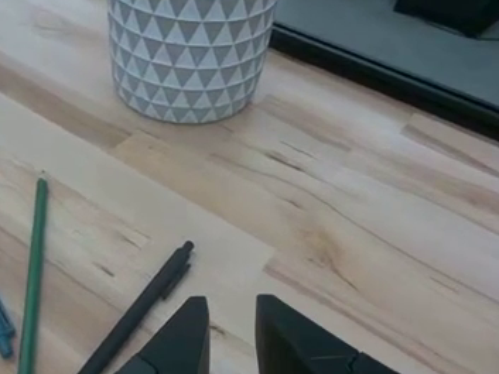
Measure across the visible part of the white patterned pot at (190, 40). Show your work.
Actual span ~ 12.4 cm
Opposite edges: (109, 50), (266, 50)
Span in the image = 266 - 109 = 157 px
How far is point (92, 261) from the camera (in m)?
0.29
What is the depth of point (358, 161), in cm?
37.0
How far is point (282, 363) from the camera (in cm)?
8.3
